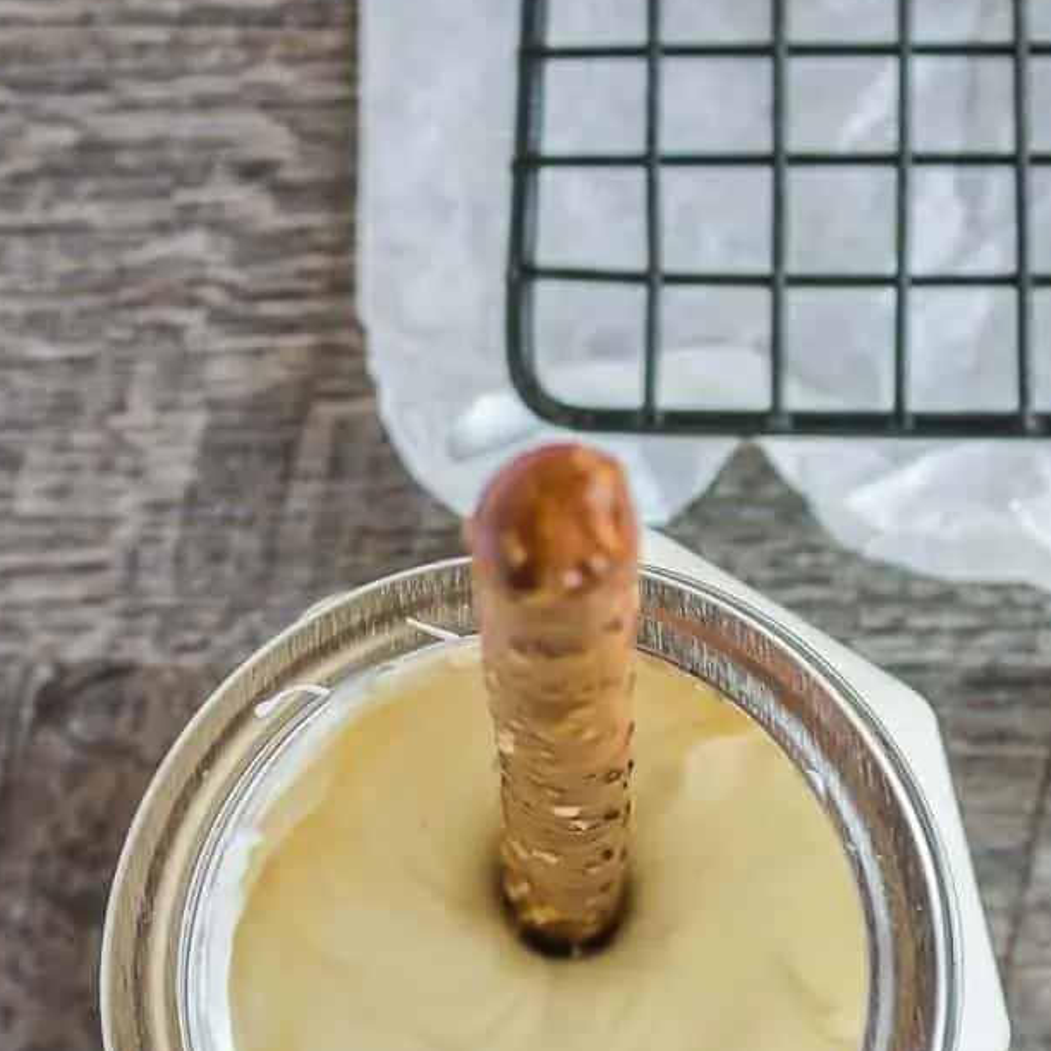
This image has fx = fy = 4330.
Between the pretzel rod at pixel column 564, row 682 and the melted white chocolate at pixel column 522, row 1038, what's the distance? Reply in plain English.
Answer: Going straight from the pretzel rod at pixel column 564, row 682 to the melted white chocolate at pixel column 522, row 1038 covers 10.4 cm.
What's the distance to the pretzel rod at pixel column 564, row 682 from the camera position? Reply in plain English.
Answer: Relative to the camera, the pretzel rod at pixel column 564, row 682 sits at a depth of 31.8 cm.
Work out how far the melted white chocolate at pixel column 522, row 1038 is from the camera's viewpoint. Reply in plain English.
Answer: The scene depth at the melted white chocolate at pixel column 522, row 1038 is 41.2 cm.
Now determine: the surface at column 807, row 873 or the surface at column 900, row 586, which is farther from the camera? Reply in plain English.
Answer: Depth comparison of the surface at column 807, row 873 and the surface at column 900, row 586: the farther is the surface at column 900, row 586.
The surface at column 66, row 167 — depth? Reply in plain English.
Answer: The distance between the lens and the surface at column 66, row 167 is 48.3 cm.
